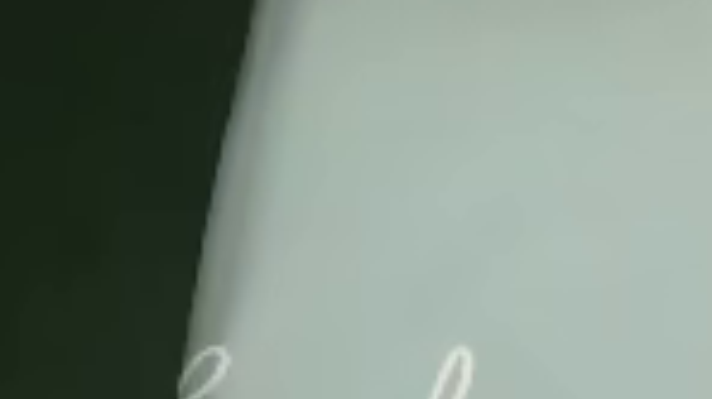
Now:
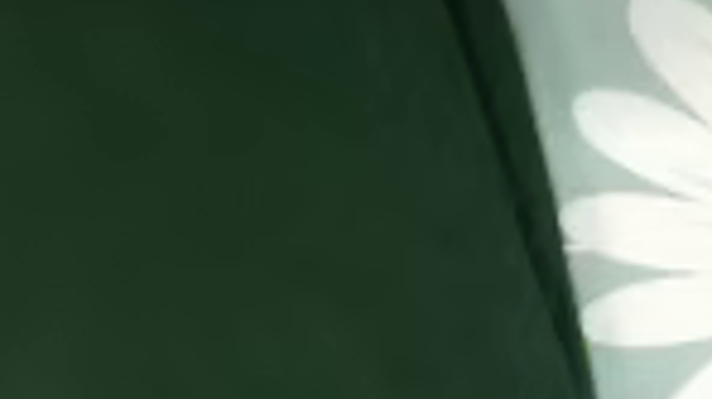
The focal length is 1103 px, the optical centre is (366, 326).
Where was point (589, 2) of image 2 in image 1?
out of view
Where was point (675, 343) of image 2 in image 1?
out of view
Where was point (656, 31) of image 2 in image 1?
out of view
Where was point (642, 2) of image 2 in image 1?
out of view
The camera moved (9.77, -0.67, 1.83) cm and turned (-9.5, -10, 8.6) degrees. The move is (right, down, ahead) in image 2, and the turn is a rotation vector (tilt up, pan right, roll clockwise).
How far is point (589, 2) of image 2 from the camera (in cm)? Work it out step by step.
In image 1: out of view, so can't triangulate
Depth by eye ≈ 19.2 cm
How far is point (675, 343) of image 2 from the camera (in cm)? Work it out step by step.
In image 1: out of view, so can't triangulate
Depth by eye ≈ 21.4 cm
